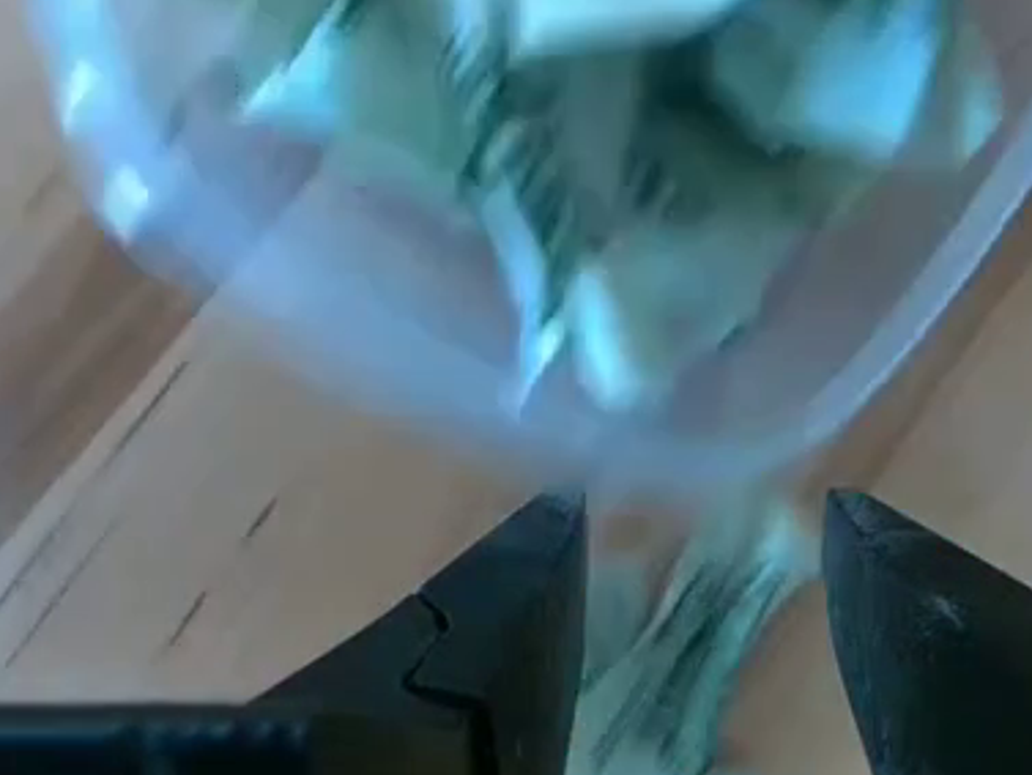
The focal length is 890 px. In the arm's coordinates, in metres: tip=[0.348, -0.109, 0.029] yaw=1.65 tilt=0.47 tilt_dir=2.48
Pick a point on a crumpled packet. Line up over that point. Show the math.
Crumpled packet: pixel (685, 661)
Going straight down, the gripper lands at: (640, 503)
Gap right in the picture ≈ 0.002 m
Gap up in the picture ≈ -0.021 m
Picture right, in the arm's axes = (cos(yaw), sin(yaw)) = (cos(1.65), sin(1.65)) = (-0.079, 0.997)
Picture up, in the arm's axes = (-sin(yaw), cos(yaw)) = (-0.997, -0.079)
Move = gap right × picture right + gap up × picture up = 0.002 × (-0.079, 0.997) + (-0.021) × (-0.997, -0.079) = (0.021, 0.004) m
New position = tip + move = (0.348, -0.109) + (0.021, 0.004) = (0.369, -0.105) m
Length of the move = √(0.021² + 0.004²) = 0.021 m
Lined up already (within 0.02 m)? 0.021 ≥ 0.02, so no
